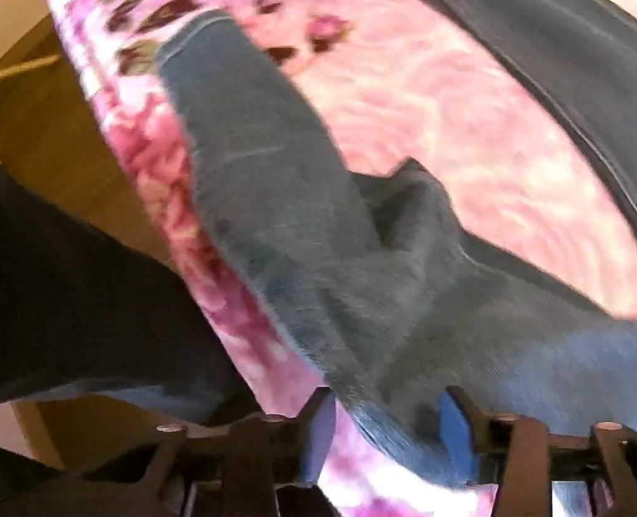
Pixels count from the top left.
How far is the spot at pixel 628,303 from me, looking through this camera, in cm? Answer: The depth is 22 cm.
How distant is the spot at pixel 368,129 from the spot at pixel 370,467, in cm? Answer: I'd say 20 cm.
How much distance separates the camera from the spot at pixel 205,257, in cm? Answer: I'd estimate 28 cm.
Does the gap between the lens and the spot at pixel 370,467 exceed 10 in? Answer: no
